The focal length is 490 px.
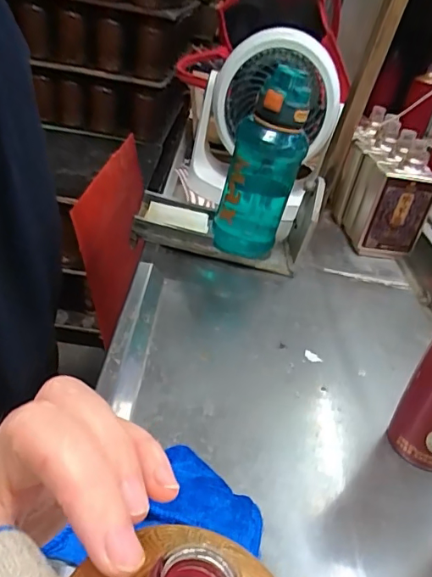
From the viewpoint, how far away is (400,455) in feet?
1.51

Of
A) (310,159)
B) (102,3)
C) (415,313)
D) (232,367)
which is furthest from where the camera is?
(102,3)

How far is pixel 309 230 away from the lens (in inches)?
27.72

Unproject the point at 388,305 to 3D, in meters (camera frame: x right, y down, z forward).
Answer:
(0.257, 0.030, 0.740)

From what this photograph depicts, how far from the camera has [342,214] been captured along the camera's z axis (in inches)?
38.81

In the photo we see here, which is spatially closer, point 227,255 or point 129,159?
point 227,255

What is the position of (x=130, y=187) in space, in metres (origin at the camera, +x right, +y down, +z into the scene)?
(-0.201, -0.223, 1.192)

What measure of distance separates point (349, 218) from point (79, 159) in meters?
0.84

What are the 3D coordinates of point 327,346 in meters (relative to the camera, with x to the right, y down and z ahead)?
(0.139, 0.076, 0.609)

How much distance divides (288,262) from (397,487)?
390 mm

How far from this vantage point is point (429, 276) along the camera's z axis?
846mm

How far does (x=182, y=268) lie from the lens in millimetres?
705

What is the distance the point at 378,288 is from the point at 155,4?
1.11 meters

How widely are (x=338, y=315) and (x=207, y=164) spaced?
0.37 metres

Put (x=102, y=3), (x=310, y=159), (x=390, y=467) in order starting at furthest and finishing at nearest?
(x=102, y=3) → (x=310, y=159) → (x=390, y=467)

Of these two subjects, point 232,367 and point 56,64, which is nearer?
point 232,367

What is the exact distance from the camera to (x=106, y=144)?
1.68 metres

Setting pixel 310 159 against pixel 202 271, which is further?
pixel 310 159

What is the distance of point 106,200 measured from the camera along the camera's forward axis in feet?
3.47

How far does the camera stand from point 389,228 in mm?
837

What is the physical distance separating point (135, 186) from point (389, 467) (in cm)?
94.5

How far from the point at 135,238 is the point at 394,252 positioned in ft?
1.44

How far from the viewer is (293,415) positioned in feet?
1.57
